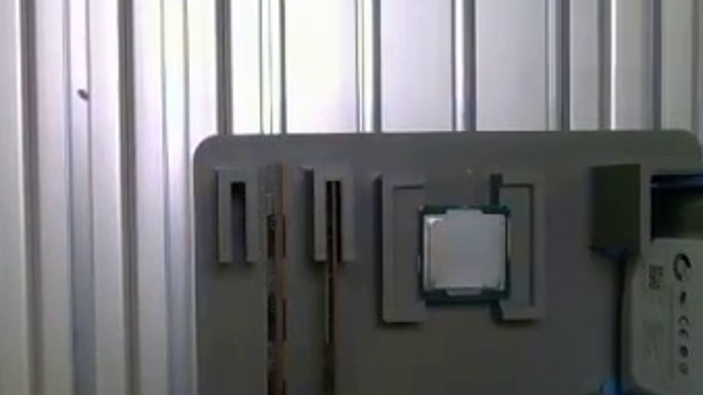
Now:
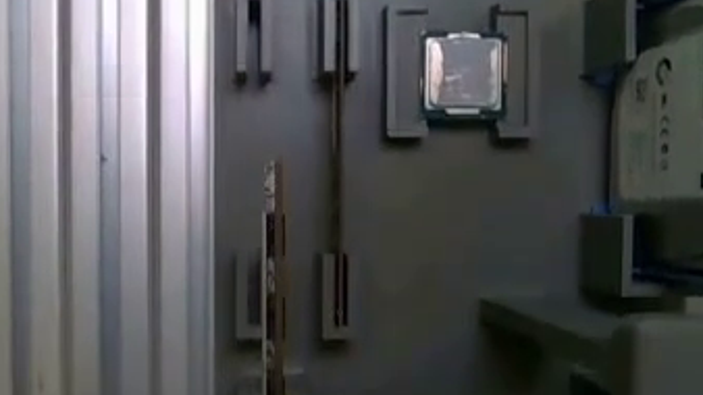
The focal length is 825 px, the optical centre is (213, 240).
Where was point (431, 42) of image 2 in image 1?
[429, 219]
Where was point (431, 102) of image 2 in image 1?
[430, 283]
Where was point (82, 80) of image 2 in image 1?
[51, 254]
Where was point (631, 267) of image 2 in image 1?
out of view
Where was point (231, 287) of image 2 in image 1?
out of view
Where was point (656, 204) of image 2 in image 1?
out of view
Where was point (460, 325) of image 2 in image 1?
out of view
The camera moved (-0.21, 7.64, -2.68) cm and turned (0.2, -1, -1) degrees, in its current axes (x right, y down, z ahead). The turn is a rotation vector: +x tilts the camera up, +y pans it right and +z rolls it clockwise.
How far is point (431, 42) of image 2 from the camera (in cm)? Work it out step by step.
In image 1: (429, 219)
Lens distortion: small
Without the rotation = (429, 219) rotated by (-0.2, 1, 1) degrees = (445, 226)
Parallax in y = 226 - 42 = 184 px
Pixels from centre = 226 - 240 = -14 px
Depth = (focal length × move down - pixels from centre × move ahead) / parallax = (825 × 7.64 - (-14) × (-2.68)) / 184 = (6303 - 37.52) / 184 = 6265.48 / 184 = 34.1 cm
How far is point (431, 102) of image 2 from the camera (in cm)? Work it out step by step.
In image 1: (430, 283)
Lens distortion: small
Without the rotation = (430, 283) rotated by (-0.2, 1, 1) degrees = (445, 290)
Parallax in y = 290 - 102 = 188 px
Pixels from centre = 290 - 240 = 50 px
Depth = (focal length × move down - pixels from centre × move ahead) / parallax = (825 × 7.64 - 50 × (-2.68)) / 188 = (6303 - (-134)) / 188 = 6437 / 188 = 34.2 cm
